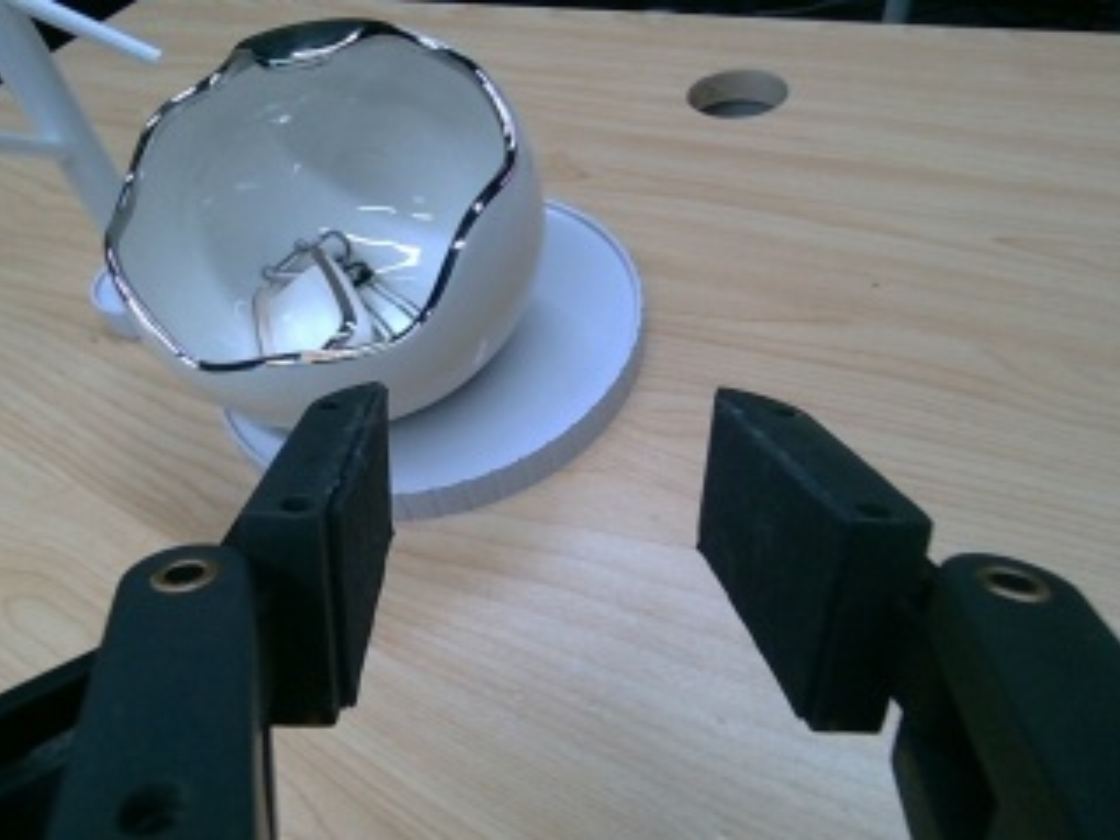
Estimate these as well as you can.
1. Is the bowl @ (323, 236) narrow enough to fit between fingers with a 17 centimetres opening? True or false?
True.
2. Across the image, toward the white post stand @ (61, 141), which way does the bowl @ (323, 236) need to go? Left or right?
Left.
